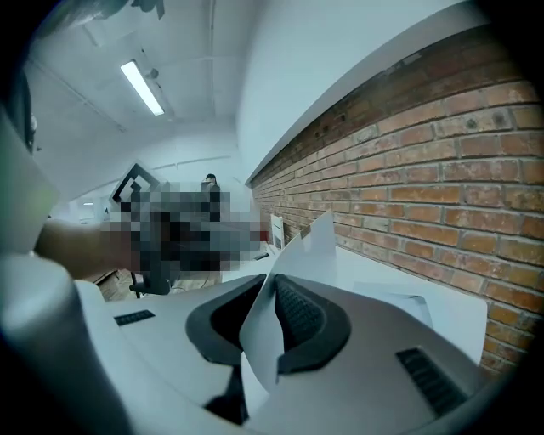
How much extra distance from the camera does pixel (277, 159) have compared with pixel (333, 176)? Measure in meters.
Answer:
roughly 0.61 m
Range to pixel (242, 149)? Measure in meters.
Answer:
roughly 2.21 m
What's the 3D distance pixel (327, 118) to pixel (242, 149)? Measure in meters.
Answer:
roughly 2.00 m
